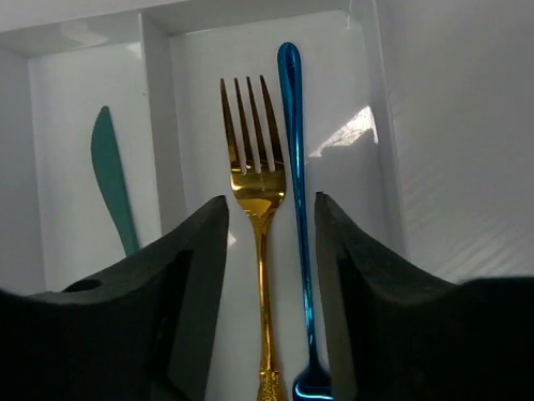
<question>By how much should the gripper move forward to bring its tips level with the gold fork at x=257, y=212 in centimeters? Roughly is fine. Write numbers in words.</question>
<answer>Three centimetres.</answer>
<question>Tell me how much farther the gripper must advance to line up with the blue utensil at x=294, y=159. (Unit: centimeters) Roughly is fine. Write numbers in words.</question>
<answer>Five centimetres.</answer>
<question>Estimate the left/right move needed to align the gripper with the blue utensil at x=294, y=159. (Unit: centimeters) Roughly is fine. Write numbers in words.</question>
<answer>One centimetre to the right.</answer>
